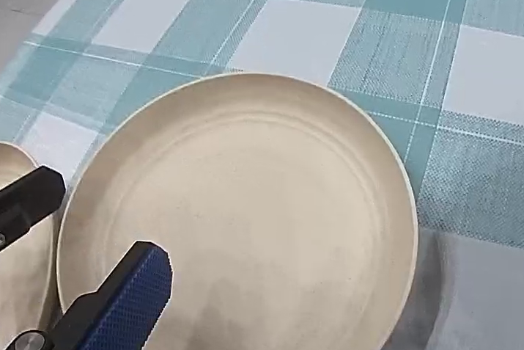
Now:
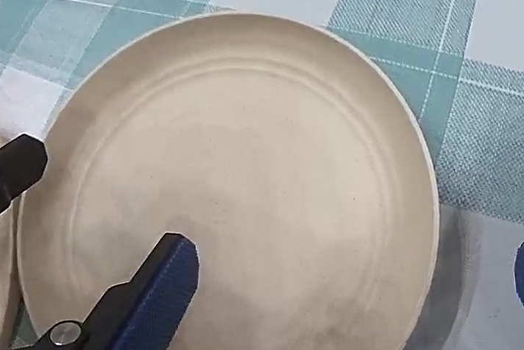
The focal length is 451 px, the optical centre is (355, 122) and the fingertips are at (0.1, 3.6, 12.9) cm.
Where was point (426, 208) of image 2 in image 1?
[407, 230]
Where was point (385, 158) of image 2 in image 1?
[374, 191]
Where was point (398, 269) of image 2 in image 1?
[382, 280]
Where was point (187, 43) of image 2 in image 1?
[210, 98]
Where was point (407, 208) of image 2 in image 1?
[391, 231]
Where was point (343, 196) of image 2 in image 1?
[337, 222]
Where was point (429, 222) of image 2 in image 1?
[409, 242]
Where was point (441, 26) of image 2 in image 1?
[423, 84]
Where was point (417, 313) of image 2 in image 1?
[397, 316]
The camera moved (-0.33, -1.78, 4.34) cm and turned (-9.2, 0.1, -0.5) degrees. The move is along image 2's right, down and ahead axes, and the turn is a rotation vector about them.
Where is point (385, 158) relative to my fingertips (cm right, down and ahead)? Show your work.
Same point in image 1: (374, 191)
Lens distortion: small
Without the rotation = (374, 191) rotated by (9.2, -0.1, 0.5) degrees = (373, 118)
Shift in y = 118 − 158 = -40 px
Pixels from centre = 118 − 122 = -4 px
Depth = (focal length × move down − pixels from centre × move ahead) ÷ shift = (451 × (-1.78) − (-4) × 4.34) ÷ (-40) = (-802.78 − (-17.36)) ÷ (-40) = -785.42 ÷ (-40) = 19.6 cm
Right of the camera = (x − centre x) × depth ÷ focal length = (385 − 355) × 19.6 ÷ 451 = 1.3 cm
Down from the camera = (y − centre y) × depth ÷ focal length = (158 − 122) × 19.6 ÷ 451 = 1.6 cm
Offset = (right, down, depth) − fingertips = (1.3, 1.6, 19.6) − (0.1, 3.6, 12.9) = (1.2, -2.0, 6.7) cm
Between the fingers? no
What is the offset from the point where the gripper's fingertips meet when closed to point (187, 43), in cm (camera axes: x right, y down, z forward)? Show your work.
Same point in image 1: (210, 98)
Lens distortion: too large to triangulate
Estimated depth ≈ 21.6 cm
Right of the camera ≈ -8.6 cm
Down from the camera ≈ -4.0 cm
Offset = (right, down, depth) − fingertips = (-8.6, -4.0, 21.6) − (0.1, 3.6, 12.9) = (-8.7, -7.6, 8.7) cm
Between the fingers? no
